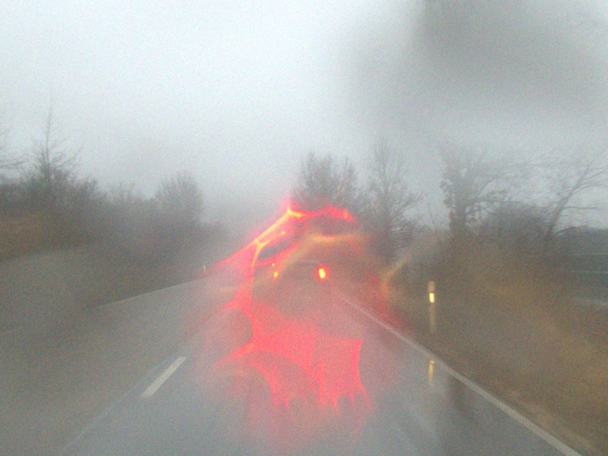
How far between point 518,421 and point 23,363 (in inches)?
293

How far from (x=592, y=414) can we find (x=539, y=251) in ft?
50.1

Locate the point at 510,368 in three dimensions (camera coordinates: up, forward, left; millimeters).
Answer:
(-1874, 12337, -2880)

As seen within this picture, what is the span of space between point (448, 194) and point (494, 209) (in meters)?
1.61

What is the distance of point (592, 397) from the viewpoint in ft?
32.3

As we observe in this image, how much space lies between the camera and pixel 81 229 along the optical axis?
44.2 m

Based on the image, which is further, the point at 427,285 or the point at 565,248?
the point at 565,248

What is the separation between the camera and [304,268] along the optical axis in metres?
21.3

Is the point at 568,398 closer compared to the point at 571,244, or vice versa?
the point at 568,398

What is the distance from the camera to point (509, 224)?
27285 millimetres

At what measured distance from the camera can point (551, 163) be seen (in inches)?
1095

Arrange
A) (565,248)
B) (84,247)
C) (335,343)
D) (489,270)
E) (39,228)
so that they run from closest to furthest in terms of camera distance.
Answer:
(335,343) < (565,248) < (489,270) < (39,228) < (84,247)

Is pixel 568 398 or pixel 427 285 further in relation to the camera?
pixel 427 285

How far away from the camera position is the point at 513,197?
90.9ft

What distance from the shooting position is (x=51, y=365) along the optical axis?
12.1 metres

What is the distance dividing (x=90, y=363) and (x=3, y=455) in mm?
5858

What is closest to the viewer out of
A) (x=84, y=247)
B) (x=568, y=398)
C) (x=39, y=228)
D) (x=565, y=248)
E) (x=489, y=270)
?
(x=568, y=398)

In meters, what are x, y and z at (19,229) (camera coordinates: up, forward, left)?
(-0.07, 34.16, 10.98)

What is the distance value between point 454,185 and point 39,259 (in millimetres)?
17476

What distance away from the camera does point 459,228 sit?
1128 inches

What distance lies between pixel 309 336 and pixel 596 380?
1078cm

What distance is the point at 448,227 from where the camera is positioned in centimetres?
2870

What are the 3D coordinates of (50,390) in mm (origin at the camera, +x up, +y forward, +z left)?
(-1738, 9896, 2849)
